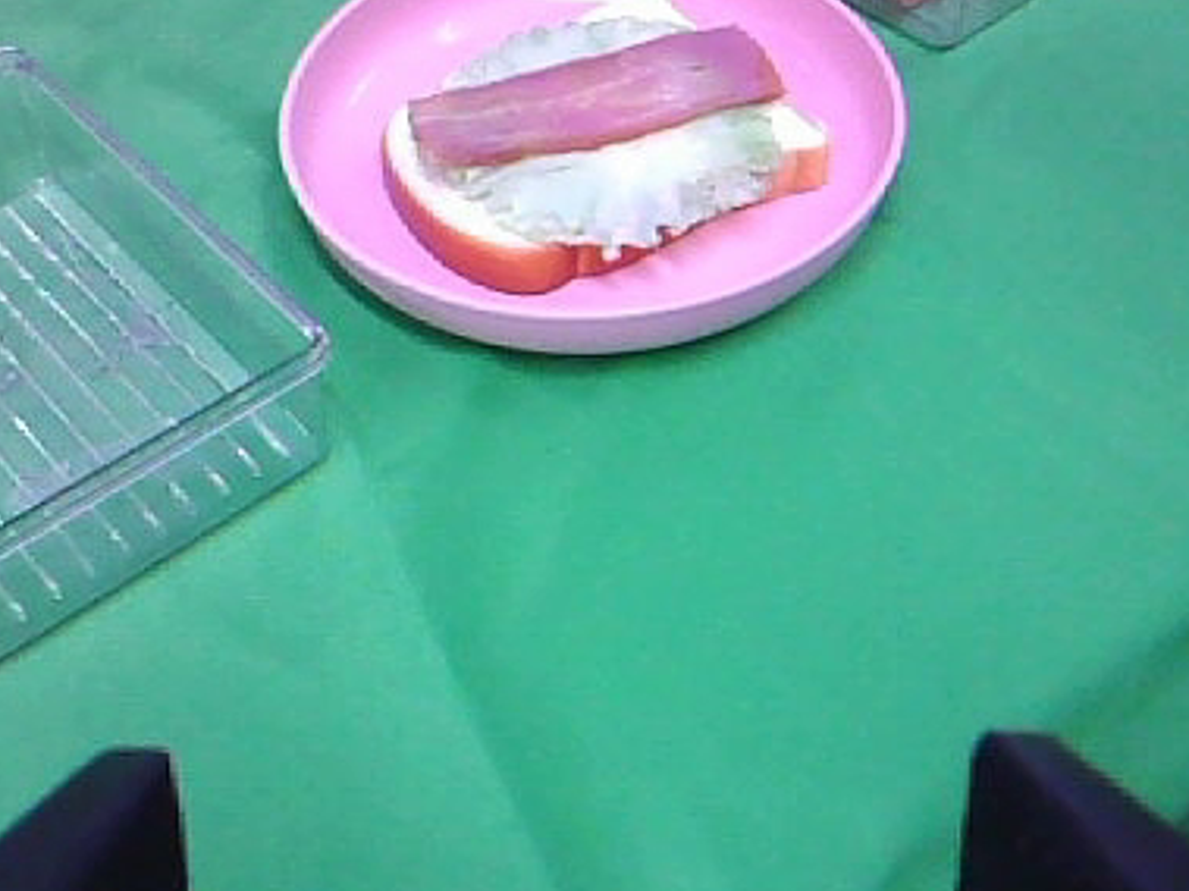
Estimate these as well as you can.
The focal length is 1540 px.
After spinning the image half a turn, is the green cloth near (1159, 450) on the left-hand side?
yes
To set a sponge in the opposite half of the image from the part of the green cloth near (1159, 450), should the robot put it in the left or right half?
left
